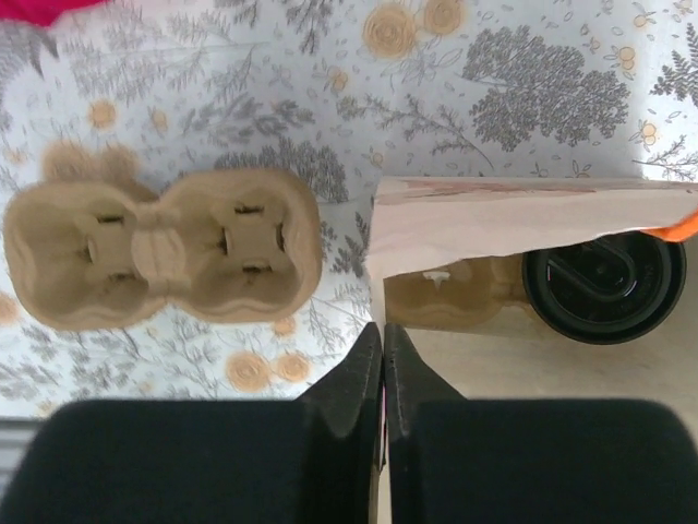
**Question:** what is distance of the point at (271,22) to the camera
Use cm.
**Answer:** 35.9 centimeters.

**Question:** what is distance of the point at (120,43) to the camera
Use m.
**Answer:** 0.375 meters.

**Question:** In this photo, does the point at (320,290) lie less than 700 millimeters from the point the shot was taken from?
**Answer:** Yes.

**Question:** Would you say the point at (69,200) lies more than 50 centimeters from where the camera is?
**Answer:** No.

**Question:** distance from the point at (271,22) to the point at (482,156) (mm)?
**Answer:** 190 millimeters.

